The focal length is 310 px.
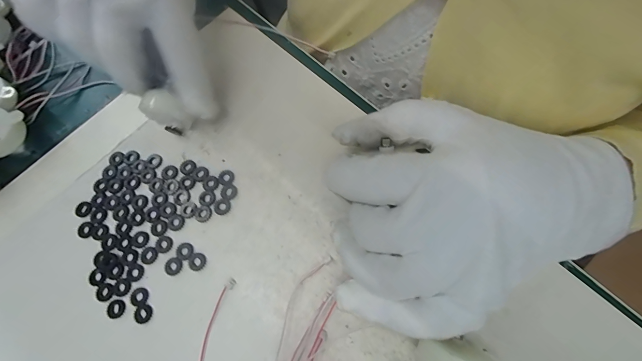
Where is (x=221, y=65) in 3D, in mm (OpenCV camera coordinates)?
(-75, -87, 237)

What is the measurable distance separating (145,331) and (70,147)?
0.144 m

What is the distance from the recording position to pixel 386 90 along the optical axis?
23.5 cm

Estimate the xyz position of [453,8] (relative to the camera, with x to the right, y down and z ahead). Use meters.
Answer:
(0.070, -0.091, 0.166)

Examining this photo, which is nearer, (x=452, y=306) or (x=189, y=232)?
(x=452, y=306)

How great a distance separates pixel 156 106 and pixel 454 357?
0.208 meters

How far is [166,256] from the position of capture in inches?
7.56

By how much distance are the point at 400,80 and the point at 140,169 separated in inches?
7.45

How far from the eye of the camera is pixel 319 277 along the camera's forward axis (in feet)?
0.597

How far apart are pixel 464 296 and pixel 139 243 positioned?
0.612ft

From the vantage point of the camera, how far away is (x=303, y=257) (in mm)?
186

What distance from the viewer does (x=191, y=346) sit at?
17.5cm

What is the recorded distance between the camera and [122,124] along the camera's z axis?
0.227 metres

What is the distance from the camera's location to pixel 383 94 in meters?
0.241

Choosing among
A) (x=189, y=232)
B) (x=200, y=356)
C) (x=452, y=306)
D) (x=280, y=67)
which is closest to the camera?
(x=452, y=306)

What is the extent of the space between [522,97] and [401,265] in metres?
0.120

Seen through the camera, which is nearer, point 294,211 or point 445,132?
point 445,132

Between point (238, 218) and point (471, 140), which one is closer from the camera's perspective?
point (471, 140)

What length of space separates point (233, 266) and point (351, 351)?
0.270 ft

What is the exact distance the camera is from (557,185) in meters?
0.142

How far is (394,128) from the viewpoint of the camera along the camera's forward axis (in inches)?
6.17

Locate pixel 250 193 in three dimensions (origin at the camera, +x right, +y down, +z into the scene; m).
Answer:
(-0.045, 0.009, 0.202)

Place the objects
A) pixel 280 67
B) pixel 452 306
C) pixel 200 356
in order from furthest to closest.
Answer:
pixel 280 67, pixel 200 356, pixel 452 306
